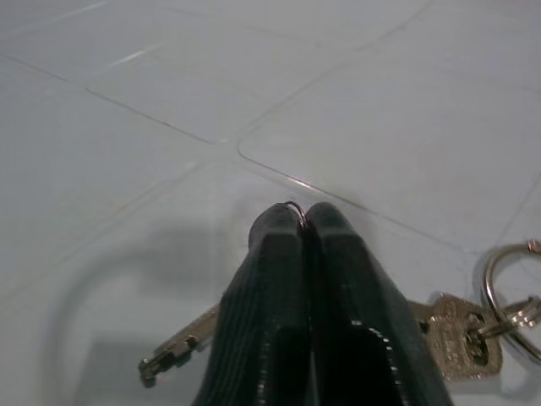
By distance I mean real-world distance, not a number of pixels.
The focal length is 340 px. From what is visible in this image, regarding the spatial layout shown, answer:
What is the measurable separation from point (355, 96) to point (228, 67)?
74mm

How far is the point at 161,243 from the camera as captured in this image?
0.114m

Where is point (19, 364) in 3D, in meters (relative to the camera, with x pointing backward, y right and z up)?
(-0.090, -0.065, -0.043)

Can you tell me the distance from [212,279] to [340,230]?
1.64 inches

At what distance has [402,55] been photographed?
19.4 centimetres

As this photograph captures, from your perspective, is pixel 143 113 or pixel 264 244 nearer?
pixel 264 244

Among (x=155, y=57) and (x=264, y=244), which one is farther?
(x=155, y=57)

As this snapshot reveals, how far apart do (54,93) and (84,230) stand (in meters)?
0.107

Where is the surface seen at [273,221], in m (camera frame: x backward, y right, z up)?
(-0.102, 0.001, -0.007)

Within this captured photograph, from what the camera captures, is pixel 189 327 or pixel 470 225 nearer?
pixel 189 327

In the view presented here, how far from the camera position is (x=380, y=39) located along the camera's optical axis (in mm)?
209

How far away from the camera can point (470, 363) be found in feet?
0.289

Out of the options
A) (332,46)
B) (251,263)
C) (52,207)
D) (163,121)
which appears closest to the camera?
(251,263)

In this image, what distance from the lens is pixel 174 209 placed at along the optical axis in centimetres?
12.4

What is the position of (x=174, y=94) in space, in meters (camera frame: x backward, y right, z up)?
(-0.177, -0.049, 0.053)

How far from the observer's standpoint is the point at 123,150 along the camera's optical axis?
0.149 meters

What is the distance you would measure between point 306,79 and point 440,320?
0.132m

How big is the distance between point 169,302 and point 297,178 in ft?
0.211

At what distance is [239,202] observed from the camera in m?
0.125

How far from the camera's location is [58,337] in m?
0.095

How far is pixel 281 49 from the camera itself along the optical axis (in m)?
0.207

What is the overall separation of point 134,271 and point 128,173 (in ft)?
0.156

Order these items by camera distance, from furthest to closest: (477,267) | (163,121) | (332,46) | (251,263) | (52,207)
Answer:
(332,46)
(163,121)
(52,207)
(477,267)
(251,263)
